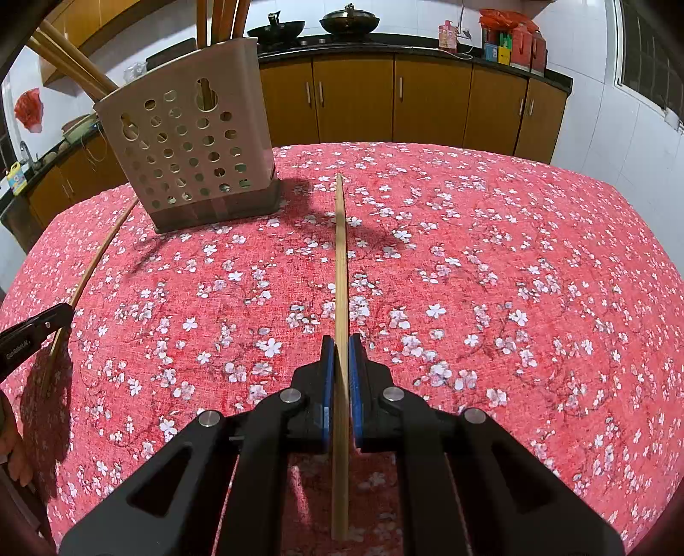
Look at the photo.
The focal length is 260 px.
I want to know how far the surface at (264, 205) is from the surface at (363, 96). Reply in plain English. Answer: The surface at (363, 96) lies at a distance from the surface at (264, 205) of about 46.6 inches.
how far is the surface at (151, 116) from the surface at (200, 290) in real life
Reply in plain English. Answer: The surface at (151, 116) lies at a distance from the surface at (200, 290) of about 5.3 inches.
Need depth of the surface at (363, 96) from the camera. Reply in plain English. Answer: From the viewpoint of this photo, the surface at (363, 96) is 41.4 inches away.
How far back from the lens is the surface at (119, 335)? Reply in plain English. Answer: The surface at (119, 335) lies at roughly 5.4 inches from the camera.
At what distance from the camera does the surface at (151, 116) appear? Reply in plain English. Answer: The surface at (151, 116) lies at roughly 4.9 inches from the camera.
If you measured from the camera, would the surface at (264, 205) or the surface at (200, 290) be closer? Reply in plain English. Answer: Of the surface at (200, 290) and the surface at (264, 205), the one nearer the lens is the surface at (200, 290).
